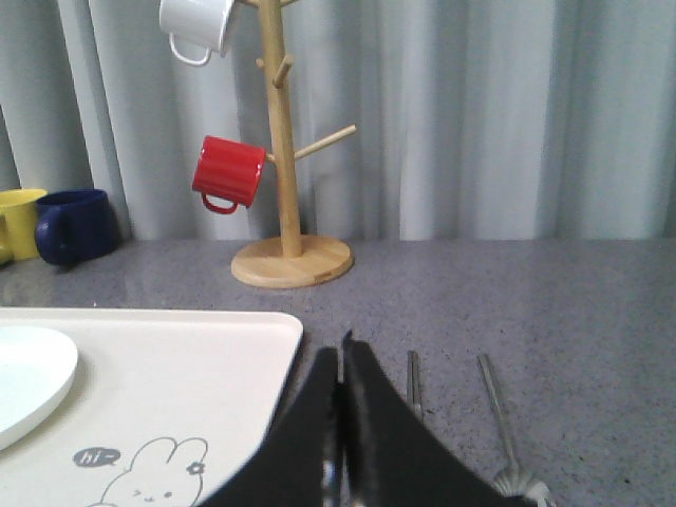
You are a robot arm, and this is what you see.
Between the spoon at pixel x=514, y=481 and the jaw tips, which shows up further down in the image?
the spoon at pixel x=514, y=481

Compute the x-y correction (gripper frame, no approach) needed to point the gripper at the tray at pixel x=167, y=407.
left by 5.2 inches / down by 7.3 inches

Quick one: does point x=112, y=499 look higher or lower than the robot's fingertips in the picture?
lower

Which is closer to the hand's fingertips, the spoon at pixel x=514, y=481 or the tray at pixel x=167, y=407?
the spoon

